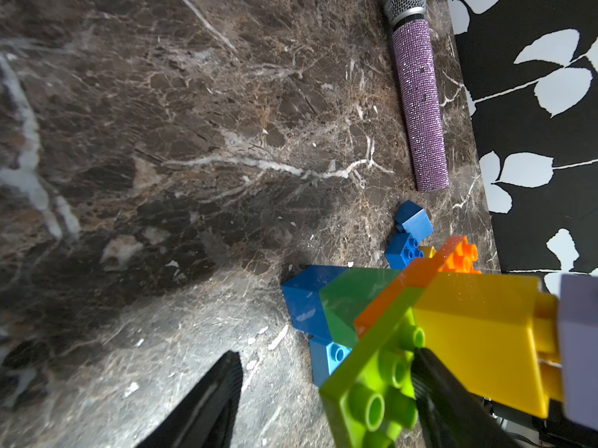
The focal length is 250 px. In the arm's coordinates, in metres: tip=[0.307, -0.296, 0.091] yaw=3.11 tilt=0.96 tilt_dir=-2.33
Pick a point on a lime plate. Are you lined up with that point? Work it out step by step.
Lime plate: pixel (373, 391)
Going straight down, the gripper lands at: (322, 359)
Gap right in the image ≈ -0.004 m
Gap up in the image ≈ -0.002 m
Image right, in the arm's axes = (cos(yaw), sin(yaw)) = (cos(3.11), sin(3.11)) = (-1.000, 0.032)
Image up, in the arm's axes = (-sin(yaw), cos(yaw)) = (-0.032, -1.000)
Move = gap right × image right + gap up × image up = -0.004 × (-1.000, 0.032) + (-0.002) × (-0.032, -1.000) = (0.004, 0.002) m
Target = tip + move = (0.307, -0.296) + (0.004, 0.002) = (0.311, -0.294) m
Distance to move = √(0.004² + 0.002²) = 0.004 m
Lined up (within 0.02 m)? 0.004 < 0.02, so yes
